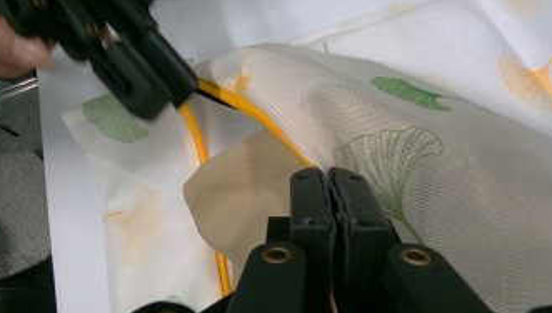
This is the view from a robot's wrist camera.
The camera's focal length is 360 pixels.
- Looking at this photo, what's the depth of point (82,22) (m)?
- 0.174 metres
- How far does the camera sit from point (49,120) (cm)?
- 31.4 centimetres
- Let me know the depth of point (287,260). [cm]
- 6.8 centimetres
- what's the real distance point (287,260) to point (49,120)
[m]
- 0.318 metres
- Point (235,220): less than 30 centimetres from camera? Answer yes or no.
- yes
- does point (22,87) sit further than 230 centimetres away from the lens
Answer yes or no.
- no
